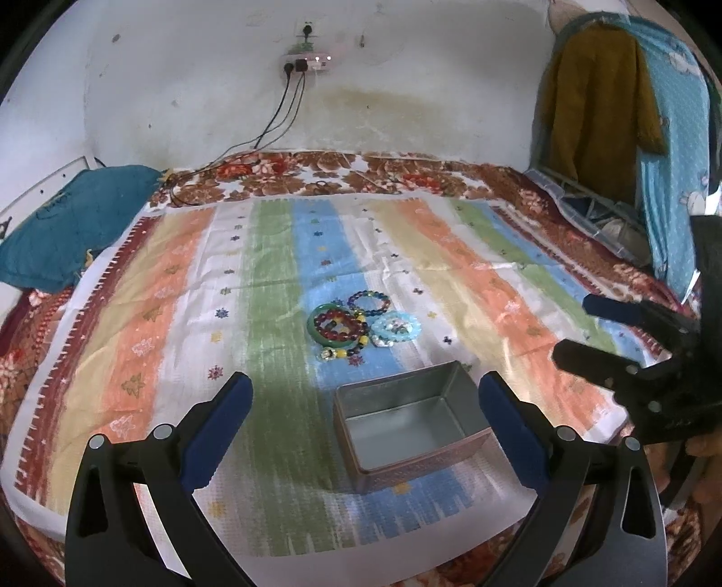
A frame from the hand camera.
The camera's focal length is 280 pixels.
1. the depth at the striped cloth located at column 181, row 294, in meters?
0.41 m
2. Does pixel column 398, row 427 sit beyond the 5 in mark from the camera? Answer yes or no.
yes
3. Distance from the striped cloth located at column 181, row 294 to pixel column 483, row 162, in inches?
52 in
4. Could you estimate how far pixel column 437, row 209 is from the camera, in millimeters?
821 mm
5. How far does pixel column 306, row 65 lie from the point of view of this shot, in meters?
0.67 m
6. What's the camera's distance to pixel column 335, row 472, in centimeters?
24 cm
